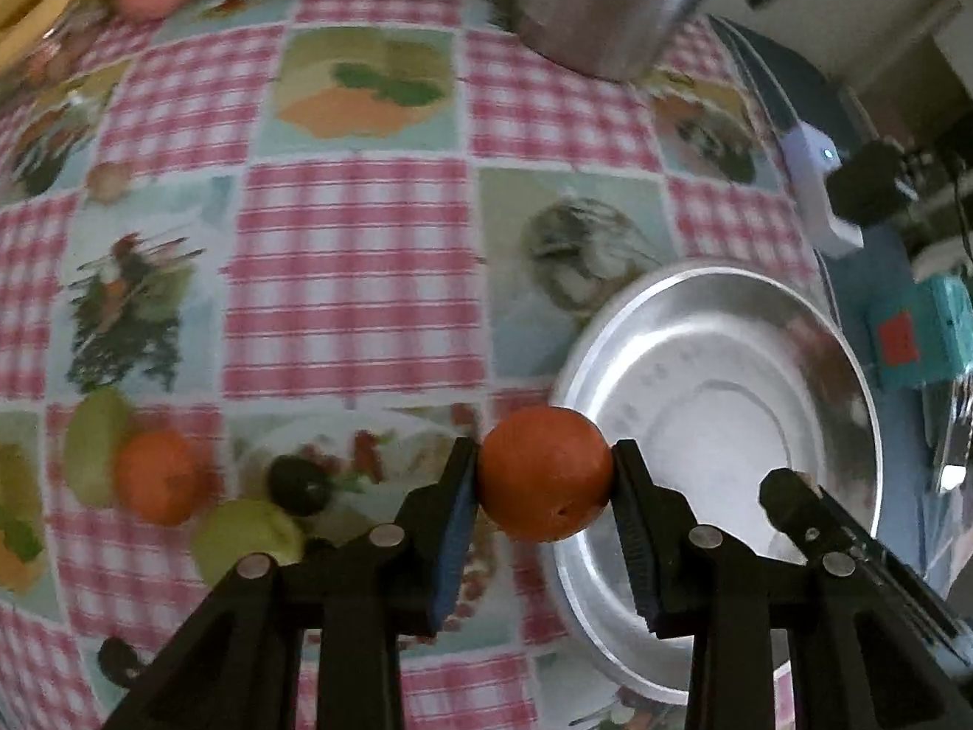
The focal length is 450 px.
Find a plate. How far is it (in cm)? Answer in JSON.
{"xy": [730, 379], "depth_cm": 24.6}
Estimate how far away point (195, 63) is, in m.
0.195
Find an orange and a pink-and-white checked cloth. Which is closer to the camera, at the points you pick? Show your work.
Orange: pixel (546, 465), depth ≈ 10.2 cm
Pink-and-white checked cloth: pixel (186, 106), depth ≈ 18.7 cm
Depths: 10.2 < 18.7
Closer to the camera: orange
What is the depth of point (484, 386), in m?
0.204
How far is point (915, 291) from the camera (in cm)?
26.0
